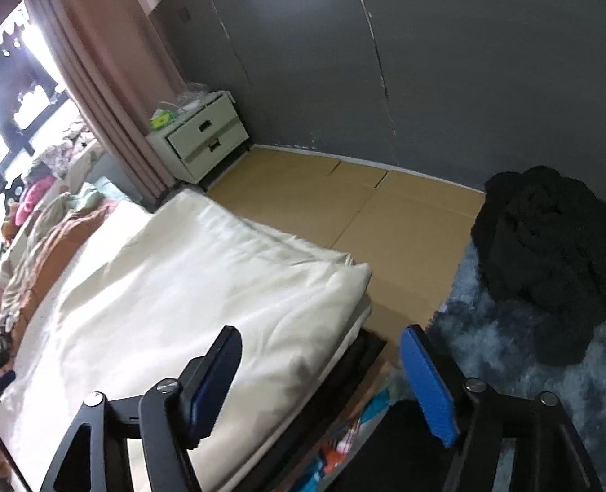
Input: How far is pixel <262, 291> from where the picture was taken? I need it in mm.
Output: about 237 mm
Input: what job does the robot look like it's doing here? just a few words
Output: folding or handling fabric
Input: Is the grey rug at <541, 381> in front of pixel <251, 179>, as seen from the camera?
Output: yes
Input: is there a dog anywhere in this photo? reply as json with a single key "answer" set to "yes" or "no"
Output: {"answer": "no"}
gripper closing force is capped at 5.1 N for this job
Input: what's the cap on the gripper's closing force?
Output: 5.1 N
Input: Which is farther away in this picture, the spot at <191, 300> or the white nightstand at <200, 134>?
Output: the white nightstand
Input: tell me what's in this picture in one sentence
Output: a pair of black grippers with blue pads hovers in a bedroom with cream fabric in front, a small pale nightstand by the curtain, a dark wall, and a dark fluffy pile on a mottled rug.
